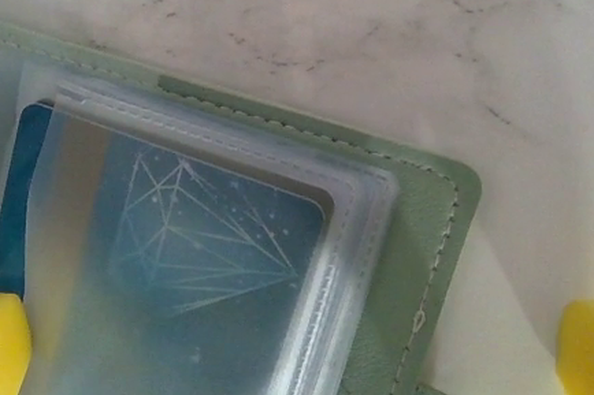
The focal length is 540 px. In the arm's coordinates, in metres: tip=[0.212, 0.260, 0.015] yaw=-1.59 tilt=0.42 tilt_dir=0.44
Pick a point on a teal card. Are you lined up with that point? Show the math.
Teal card: at (196, 252)
Spot straight below the gripper: (292, 325)
Offset right in the image ≈ -0.015 m
Offset up in the image ≈ 0.013 m
Image right, in the arm's axes = (cos(yaw), sin(yaw)) = (cos(-1.59), sin(-1.59)) = (-0.019, -1.000)
Image up, in the arm's axes = (-sin(yaw), cos(yaw)) = (1.000, -0.019)
Move = offset right · image right + offset up · image up = -0.015 · (-0.019, -1.000) + 0.013 · (1.000, -0.019) = (0.013, 0.015) m
Goal = tip + move = (0.212, 0.260) + (0.013, 0.015) = (0.225, 0.275) m
Length of the move = √(0.013² + 0.015²) = 0.01985 m
Lined up (within 0.02 m)? 0.01985 < 0.02, so yes
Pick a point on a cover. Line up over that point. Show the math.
Cover: at (420, 238)
Spot straight below the gripper: (292, 325)
Offset right in the image ≈ 0.022 m
Offset up in the image ≈ 0.014 m
Image right, in the arm's axes = (cos(yaw), sin(yaw)) = (cos(-1.59), sin(-1.59)) = (-0.019, -1.000)
Image up, in the arm's axes = (-sin(yaw), cos(yaw)) = (1.000, -0.019)
Move = offset right · image right + offset up · image up = 0.022 · (-0.019, -1.000) + 0.014 · (1.000, -0.019) = (0.014, -0.022) m
Goal = tip + move = (0.212, 0.260) + (0.014, -0.022) = (0.226, 0.238) m
Length of the move = √(0.014² + (-0.022)²) = 0.026 m
Lined up before the move (within 0.02 m)? 0.026 ≥ 0.02, so no
